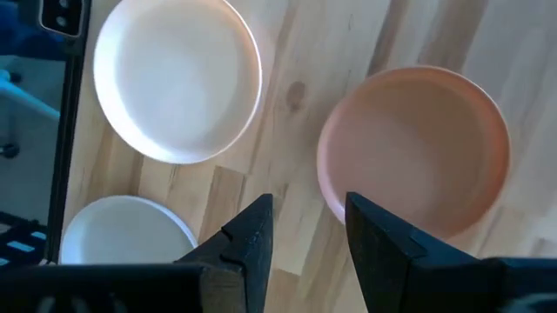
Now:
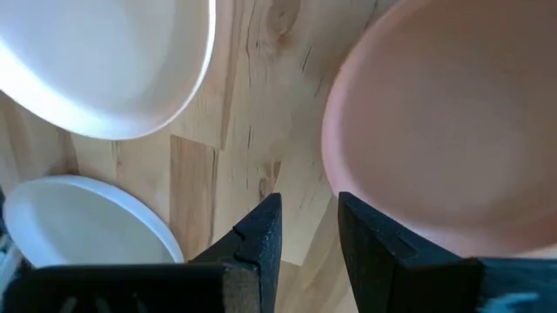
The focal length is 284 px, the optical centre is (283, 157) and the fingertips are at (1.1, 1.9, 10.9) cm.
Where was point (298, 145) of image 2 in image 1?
[300, 173]
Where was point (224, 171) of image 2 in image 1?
[249, 192]
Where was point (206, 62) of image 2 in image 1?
[253, 112]
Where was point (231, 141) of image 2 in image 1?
[256, 170]
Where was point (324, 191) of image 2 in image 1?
[317, 207]
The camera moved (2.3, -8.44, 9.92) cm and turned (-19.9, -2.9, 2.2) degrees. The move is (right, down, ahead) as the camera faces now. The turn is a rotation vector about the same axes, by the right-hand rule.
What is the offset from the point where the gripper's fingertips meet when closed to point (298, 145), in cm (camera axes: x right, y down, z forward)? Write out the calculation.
In image 1: (300, 173)
Lens distortion: small
With the camera's turn undone = (300, 173) rotated by (19.9, 2.9, -2.2) degrees = (314, 71)
Parallax in y = 71 - 145 = -74 px
Pixels from centre = 71 - 157 = -86 px
Depth = (focal length * move down - pixels from centre * move ahead) / parallax = (284 * (-8.44) - (-86) * 9.92) / (-74) = (-2396.96 - (-853.12)) / (-74) = -1543.84 / (-74) = 20.9 cm
Right of the camera = (x - centre x) * depth / focal length = (298 - 283) * 20.9 / 284 = 1.1 cm
Down from the camera = (y - centre y) * depth / focal length = (145 - 157) * 20.9 / 284 = -0.9 cm
Offset = (right, down, depth) - fingertips = (1.1, -0.9, 20.9) - (1.1, 1.9, 10.9) = (0.0, -2.8, 10.0) cm
Between the fingers? no
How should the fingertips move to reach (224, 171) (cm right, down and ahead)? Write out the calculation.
In image 1: (249, 192)
Lens distortion: small
With the camera's turn undone = (249, 192) rotated by (19.9, 2.9, -2.2) degrees = (263, 93)
Parallax in y = 93 - 171 = -78 px
Pixels from centre = 93 - 157 = -64 px
Depth = (focal length * move down - pixels from centre * move ahead) / parallax = (284 * (-8.44) - (-64) * 9.92) / (-78) = (-2396.96 - (-634.88)) / (-78) = -1762.08 / (-78) = 22.6 cm
Right of the camera = (x - centre x) * depth / focal length = (224 - 283) * 22.6 / 284 = -4.7 cm
Down from the camera = (y - centre y) * depth / focal length = (171 - 157) * 22.6 / 284 = 1.1 cm
Offset = (right, down, depth) - fingertips = (-4.7, 1.1, 22.6) - (1.1, 1.9, 10.9) = (-5.8, -0.8, 11.7) cm
Between the fingers? no
